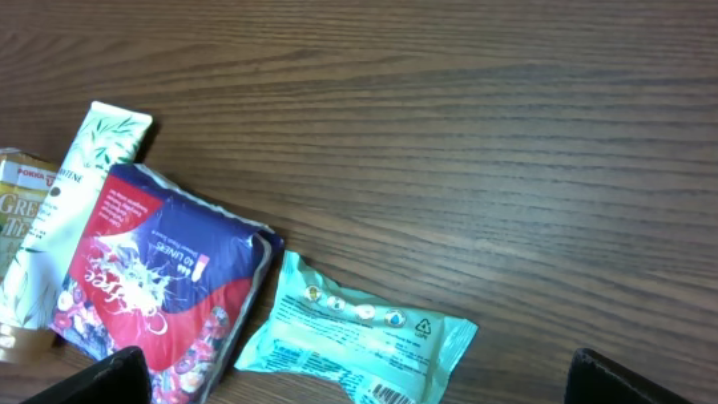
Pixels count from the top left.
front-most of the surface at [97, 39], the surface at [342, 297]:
The surface at [342, 297].
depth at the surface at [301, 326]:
10.3 inches.
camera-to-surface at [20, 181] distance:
13.2 inches.
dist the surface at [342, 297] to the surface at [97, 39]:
13.3 inches.
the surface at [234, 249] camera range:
10.3 inches.
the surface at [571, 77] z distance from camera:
10.8 inches.
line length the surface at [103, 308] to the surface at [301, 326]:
5.2 inches.
